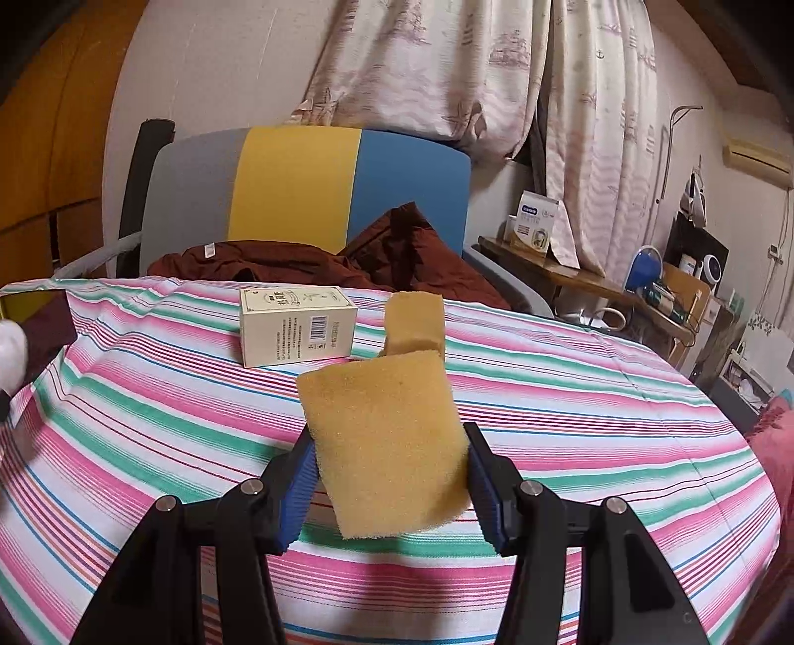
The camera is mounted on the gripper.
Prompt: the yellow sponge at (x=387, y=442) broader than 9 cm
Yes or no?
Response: no

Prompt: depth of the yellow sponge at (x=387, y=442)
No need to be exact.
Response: The camera is 10 cm from the yellow sponge at (x=387, y=442).

